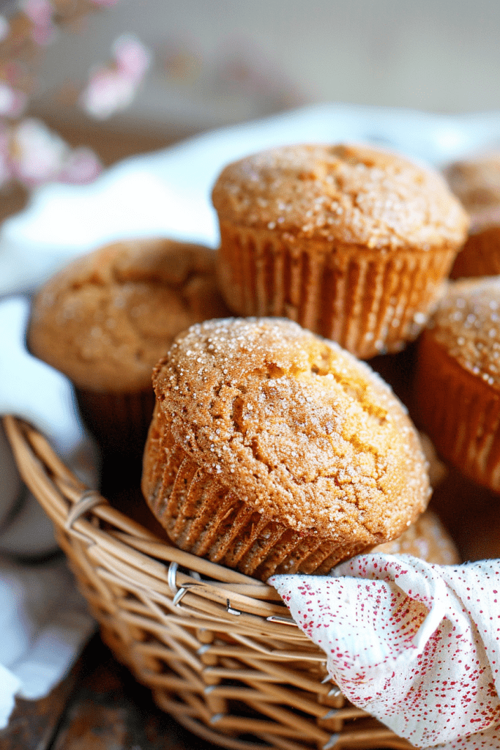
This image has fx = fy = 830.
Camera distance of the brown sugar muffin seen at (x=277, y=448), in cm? About 19.7cm.
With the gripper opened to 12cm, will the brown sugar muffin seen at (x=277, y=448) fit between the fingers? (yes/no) Yes.
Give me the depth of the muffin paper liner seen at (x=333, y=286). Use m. About 0.243m.
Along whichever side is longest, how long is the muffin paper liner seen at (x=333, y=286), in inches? About 2.6in.
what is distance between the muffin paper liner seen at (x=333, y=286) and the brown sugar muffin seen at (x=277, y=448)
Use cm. About 6.6cm.
